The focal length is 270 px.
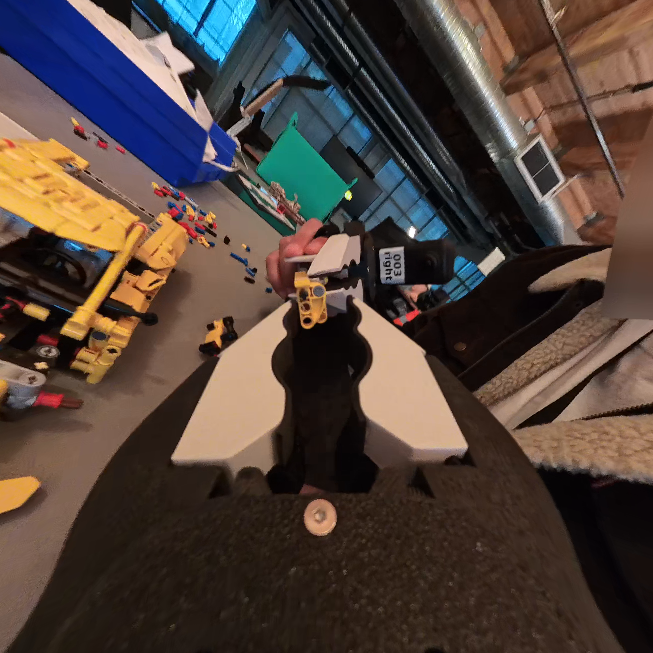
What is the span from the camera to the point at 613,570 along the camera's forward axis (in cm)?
16.0

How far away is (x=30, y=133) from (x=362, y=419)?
16.62 inches

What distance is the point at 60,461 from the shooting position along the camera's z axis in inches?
4.82

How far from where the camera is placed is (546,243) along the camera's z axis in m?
3.971

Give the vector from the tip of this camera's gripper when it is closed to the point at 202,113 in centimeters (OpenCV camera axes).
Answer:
(-19.3, -31.7, 27.4)

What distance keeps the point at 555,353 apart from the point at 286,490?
0.284 metres

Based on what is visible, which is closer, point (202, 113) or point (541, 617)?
point (541, 617)

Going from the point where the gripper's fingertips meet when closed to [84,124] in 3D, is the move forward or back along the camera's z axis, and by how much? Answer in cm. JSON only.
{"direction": "forward", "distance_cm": 21.8}

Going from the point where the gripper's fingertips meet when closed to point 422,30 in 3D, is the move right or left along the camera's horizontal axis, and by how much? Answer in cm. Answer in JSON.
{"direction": "right", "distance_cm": 95.4}

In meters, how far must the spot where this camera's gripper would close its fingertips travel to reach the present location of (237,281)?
0.253

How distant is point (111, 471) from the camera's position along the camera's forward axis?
60mm

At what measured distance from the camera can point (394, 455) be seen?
67 mm

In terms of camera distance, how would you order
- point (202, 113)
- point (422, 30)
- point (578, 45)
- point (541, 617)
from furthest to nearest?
1. point (422, 30)
2. point (578, 45)
3. point (202, 113)
4. point (541, 617)

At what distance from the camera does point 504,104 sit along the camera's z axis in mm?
2938

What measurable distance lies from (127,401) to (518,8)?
4690 millimetres

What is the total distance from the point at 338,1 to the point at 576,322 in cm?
570.9

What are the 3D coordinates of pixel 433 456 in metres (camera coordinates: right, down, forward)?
(0.025, 0.030, 0.064)

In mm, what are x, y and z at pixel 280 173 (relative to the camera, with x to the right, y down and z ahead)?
(-219, -722, 1294)

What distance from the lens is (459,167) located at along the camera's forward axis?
4819 mm

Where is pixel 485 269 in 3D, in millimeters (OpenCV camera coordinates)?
(2208, -794, 3797)

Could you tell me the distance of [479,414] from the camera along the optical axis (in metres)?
0.074

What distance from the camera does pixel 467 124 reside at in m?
4.031

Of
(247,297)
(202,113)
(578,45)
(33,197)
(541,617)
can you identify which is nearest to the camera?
(541,617)

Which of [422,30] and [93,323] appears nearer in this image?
[93,323]

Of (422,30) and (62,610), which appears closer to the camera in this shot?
(62,610)

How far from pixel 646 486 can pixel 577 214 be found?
527.6 cm

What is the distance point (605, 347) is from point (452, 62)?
3.839 m
